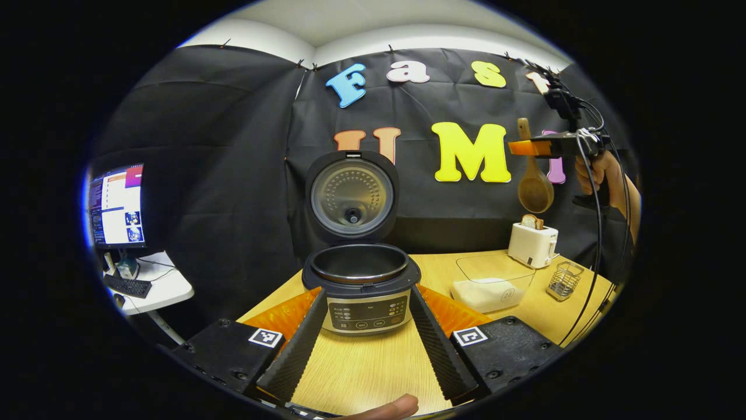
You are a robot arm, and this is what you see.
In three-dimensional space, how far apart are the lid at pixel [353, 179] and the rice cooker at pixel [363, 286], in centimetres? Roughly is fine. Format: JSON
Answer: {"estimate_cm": 26}
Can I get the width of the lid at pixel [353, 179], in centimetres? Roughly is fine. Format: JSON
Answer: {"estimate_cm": 21}
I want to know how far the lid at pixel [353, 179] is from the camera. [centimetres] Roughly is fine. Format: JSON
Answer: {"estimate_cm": 40}
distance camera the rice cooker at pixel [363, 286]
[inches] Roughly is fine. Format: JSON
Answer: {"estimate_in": 10}
